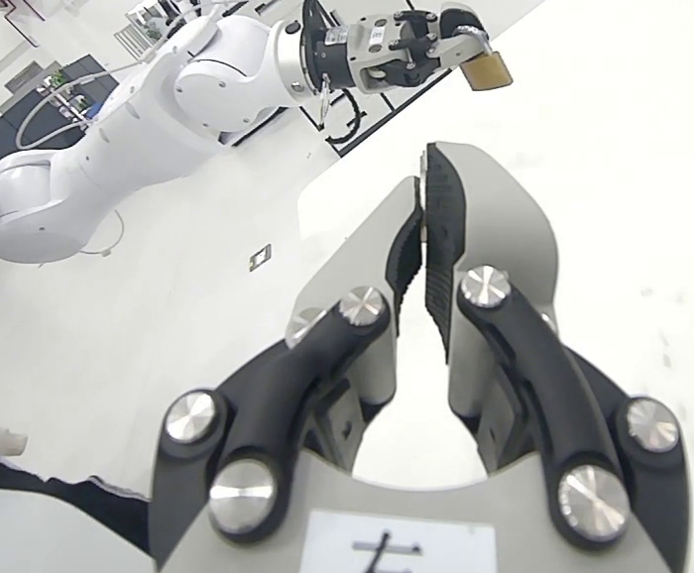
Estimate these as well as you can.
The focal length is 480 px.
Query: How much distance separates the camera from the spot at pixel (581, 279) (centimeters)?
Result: 33.3 centimeters
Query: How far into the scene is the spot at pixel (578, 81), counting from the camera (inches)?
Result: 18.0 inches
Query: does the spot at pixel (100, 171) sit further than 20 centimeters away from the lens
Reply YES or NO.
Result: YES
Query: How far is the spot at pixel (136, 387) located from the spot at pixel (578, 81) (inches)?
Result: 101.8 inches
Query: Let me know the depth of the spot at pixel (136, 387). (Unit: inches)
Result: 101.9 inches
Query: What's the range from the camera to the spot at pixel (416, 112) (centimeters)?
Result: 67.0 centimeters
